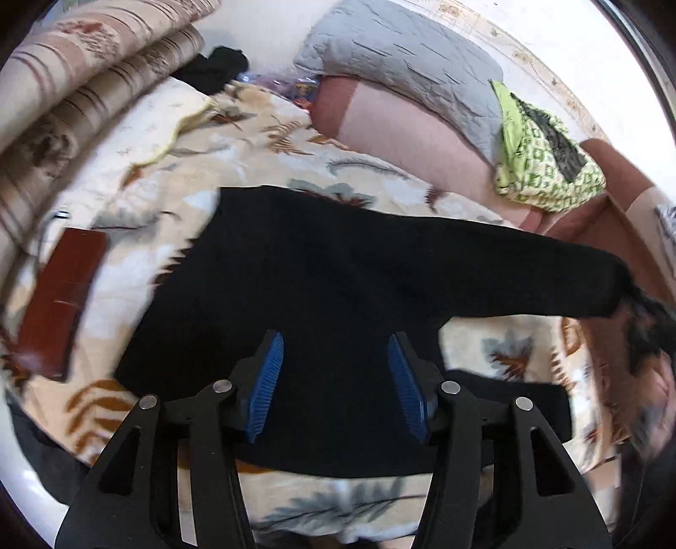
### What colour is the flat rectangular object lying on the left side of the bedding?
Reddish brown

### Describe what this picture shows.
A two-fingered gripper is held over a black garment spread out on patterned bedding, with cushions, a folded cloth and other items around it.

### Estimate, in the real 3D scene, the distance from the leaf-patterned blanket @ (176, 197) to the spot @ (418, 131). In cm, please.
56.2

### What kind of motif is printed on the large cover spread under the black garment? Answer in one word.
Leaves

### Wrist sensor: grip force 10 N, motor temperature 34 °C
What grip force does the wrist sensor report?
The wrist sensor reports a grip force of 10 N.

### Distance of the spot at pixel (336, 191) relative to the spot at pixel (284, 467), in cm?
37.6

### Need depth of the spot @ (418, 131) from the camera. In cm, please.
54.6

